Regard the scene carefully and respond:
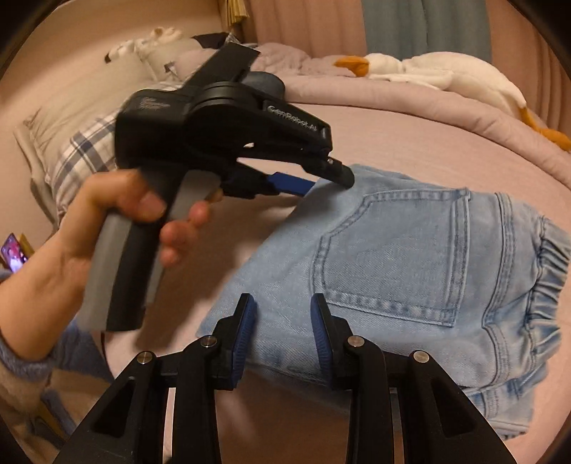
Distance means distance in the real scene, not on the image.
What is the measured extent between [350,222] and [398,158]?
18.0cm

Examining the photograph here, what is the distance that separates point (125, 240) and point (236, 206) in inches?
5.54

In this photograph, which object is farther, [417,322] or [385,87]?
[385,87]

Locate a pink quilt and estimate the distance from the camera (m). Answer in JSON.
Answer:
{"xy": [446, 104], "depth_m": 0.329}

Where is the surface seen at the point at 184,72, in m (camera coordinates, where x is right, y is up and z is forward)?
(-0.423, 0.719, 0.632)

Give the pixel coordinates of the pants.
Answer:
[410, 271]

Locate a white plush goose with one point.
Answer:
[428, 71]

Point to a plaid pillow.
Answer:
(86, 154)

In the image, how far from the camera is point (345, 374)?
63 millimetres

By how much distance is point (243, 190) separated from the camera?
0.196 metres

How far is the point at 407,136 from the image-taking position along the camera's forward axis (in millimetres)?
314

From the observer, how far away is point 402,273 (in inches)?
4.80

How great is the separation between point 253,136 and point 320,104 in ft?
1.753

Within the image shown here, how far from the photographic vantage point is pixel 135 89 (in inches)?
24.87

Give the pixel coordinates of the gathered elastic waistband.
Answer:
[550, 264]

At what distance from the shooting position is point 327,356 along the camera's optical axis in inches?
2.94

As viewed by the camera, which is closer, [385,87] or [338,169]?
[338,169]

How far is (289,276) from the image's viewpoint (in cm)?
14.3

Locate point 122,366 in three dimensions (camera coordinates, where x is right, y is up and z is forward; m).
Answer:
(-0.124, -0.092, 0.113)

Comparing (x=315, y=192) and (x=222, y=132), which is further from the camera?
(x=315, y=192)

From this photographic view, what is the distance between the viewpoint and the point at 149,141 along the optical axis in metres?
0.084

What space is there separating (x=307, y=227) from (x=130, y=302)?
132 mm

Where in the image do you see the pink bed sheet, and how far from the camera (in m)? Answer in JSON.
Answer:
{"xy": [410, 143], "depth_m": 0.292}
